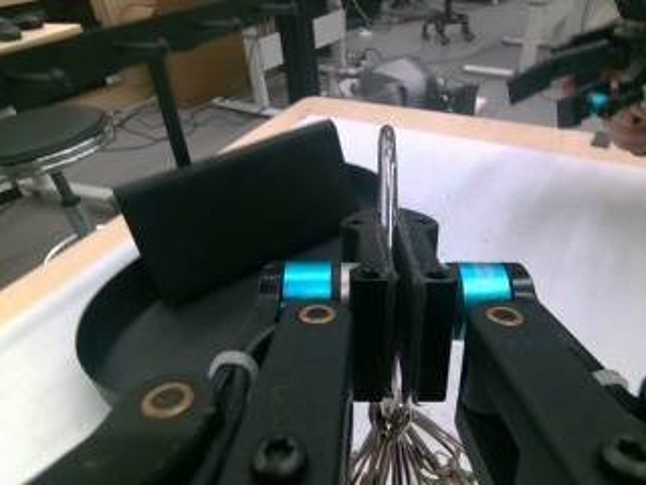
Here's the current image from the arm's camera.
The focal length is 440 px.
Which one is farther, camera-wise: the surface at (x=360, y=182) or the surface at (x=509, y=23)? surface at (x=509, y=23)
Which is farther out, the surface at (x=439, y=334) or the surface at (x=572, y=302)? surface at (x=572, y=302)
From where this photo was taken, how far away is the surface at (x=628, y=239) (cm)? 36.0
quick q: the surface at (x=257, y=176) under 20 cm from the cam? no
Could you estimate how far the surface at (x=233, y=87) is from the camera (cm)? 262.6
Determine the distance from the surface at (x=439, y=334) to the surface at (x=572, y=302). [cm] 28.7
Not the pixel distance, the real one: how far is the surface at (x=360, y=182) from the surface at (x=257, y=176) (cm)? 12.4
